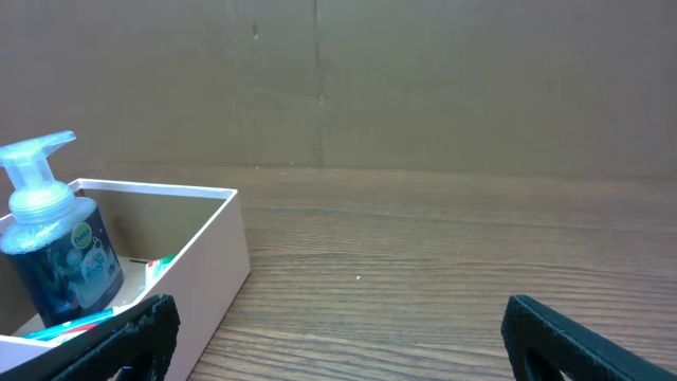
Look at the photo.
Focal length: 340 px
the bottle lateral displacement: 23 centimeters left
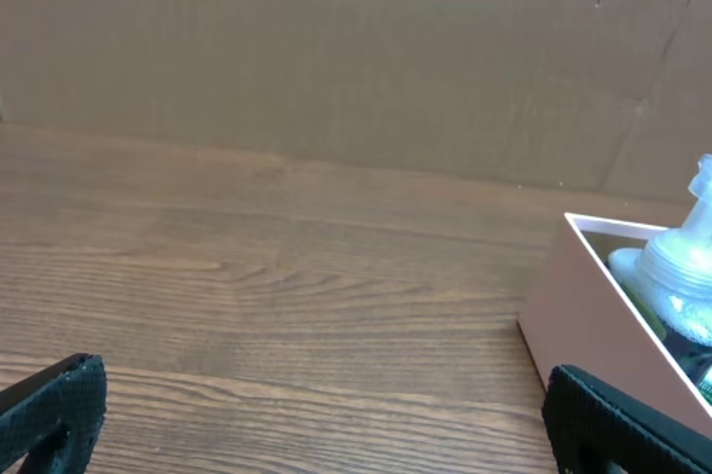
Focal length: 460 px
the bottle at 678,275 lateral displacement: 19 centimeters right
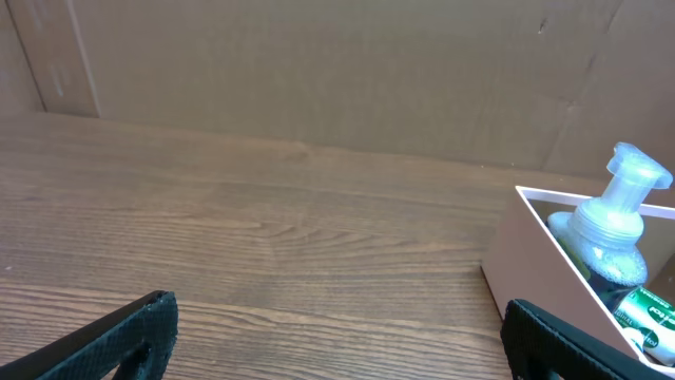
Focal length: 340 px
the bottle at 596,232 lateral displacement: 19 centimeters right
